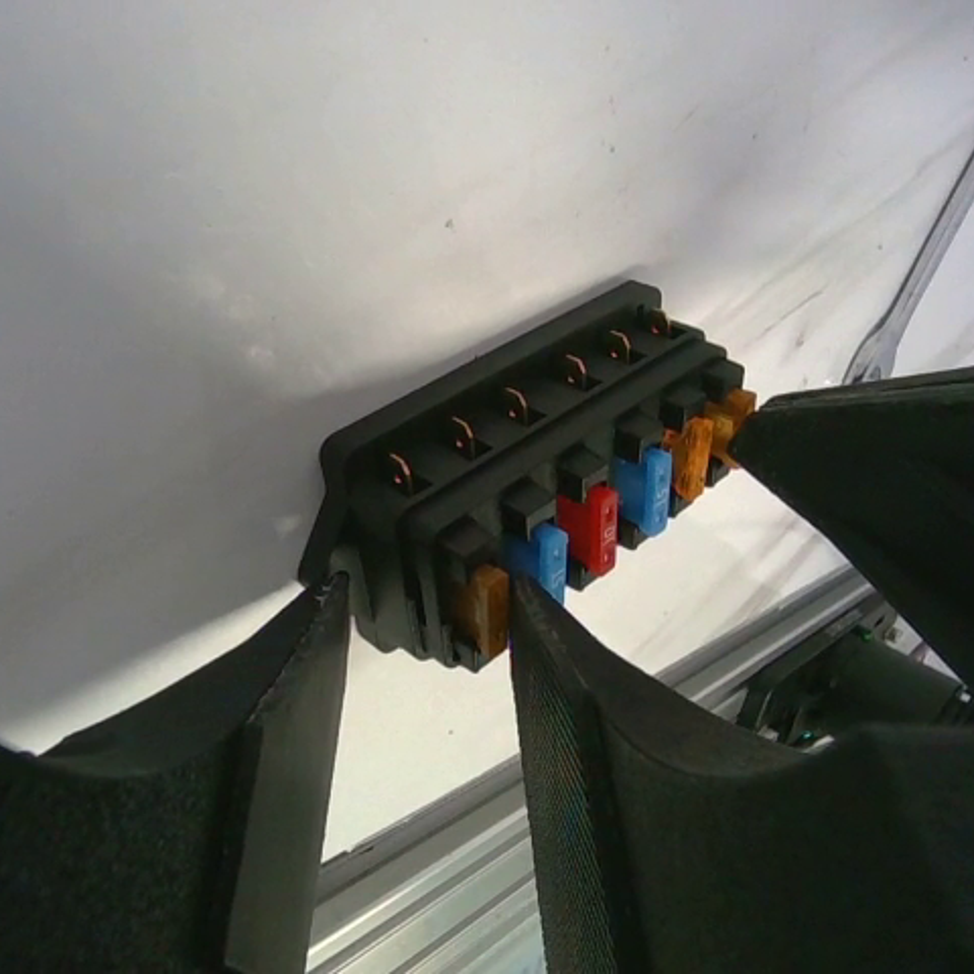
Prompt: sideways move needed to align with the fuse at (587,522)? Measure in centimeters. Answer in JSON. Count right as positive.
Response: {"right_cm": 3.8}

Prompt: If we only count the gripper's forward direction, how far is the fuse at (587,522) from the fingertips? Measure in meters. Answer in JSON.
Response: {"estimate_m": 0.013}

